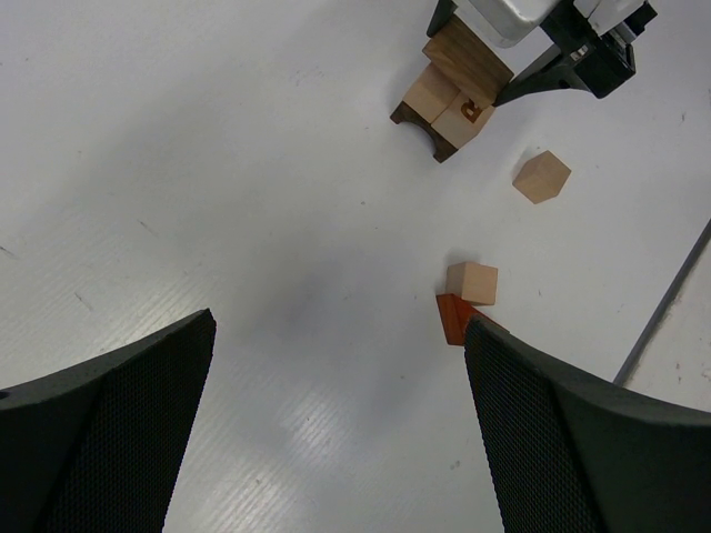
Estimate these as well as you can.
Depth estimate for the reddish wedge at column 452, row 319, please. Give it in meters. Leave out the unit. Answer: 0.342
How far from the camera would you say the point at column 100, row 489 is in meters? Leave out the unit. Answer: 0.085
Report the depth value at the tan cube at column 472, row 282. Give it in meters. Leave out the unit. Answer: 0.337
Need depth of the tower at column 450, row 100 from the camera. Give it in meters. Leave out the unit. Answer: 0.312
